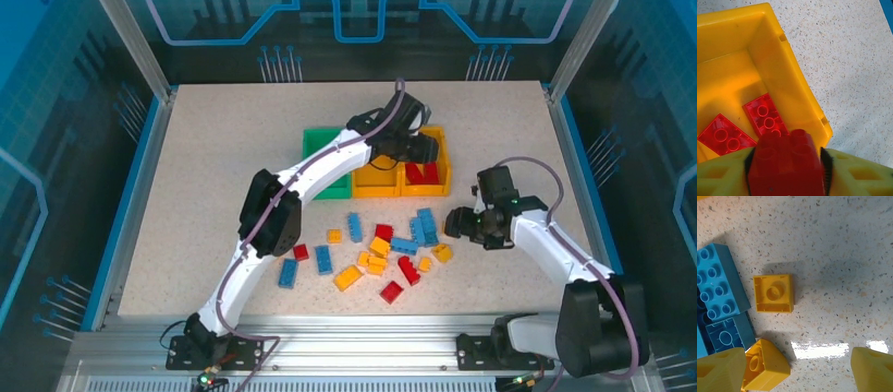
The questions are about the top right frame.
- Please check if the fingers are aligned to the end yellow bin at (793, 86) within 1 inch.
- Yes
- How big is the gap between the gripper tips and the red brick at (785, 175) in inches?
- 1.1 inches
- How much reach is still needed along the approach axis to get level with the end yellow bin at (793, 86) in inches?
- 3.2 inches
